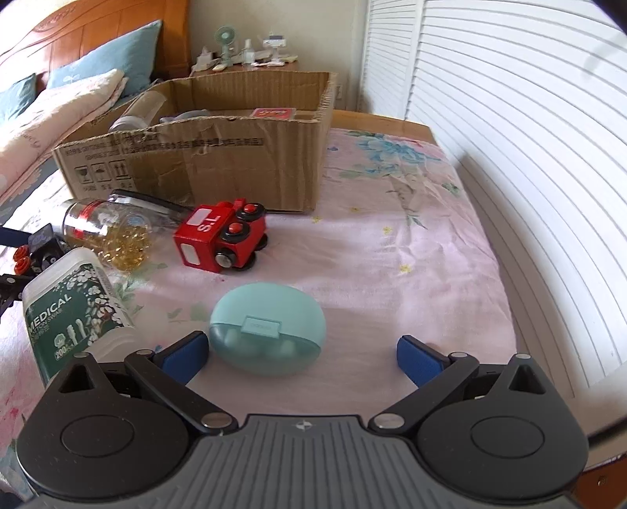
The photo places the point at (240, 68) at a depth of 100 centimetres.
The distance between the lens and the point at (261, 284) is 15 centimetres.
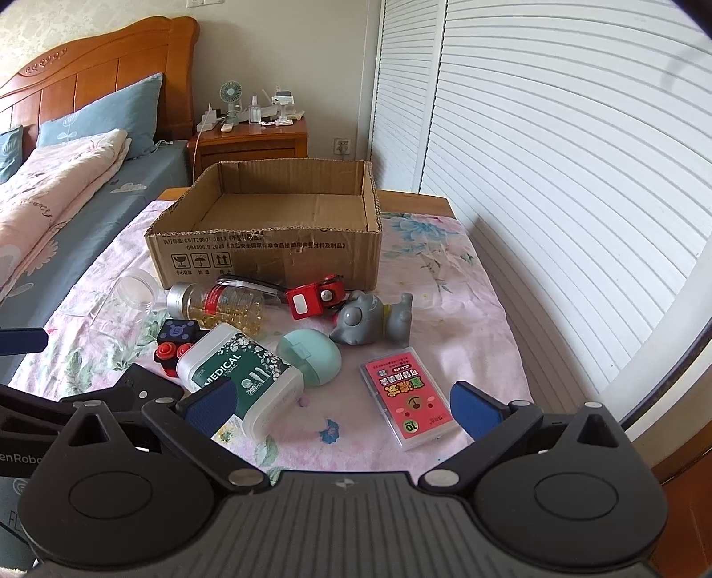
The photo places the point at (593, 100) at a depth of 27 centimetres.
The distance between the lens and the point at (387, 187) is 131 centimetres.
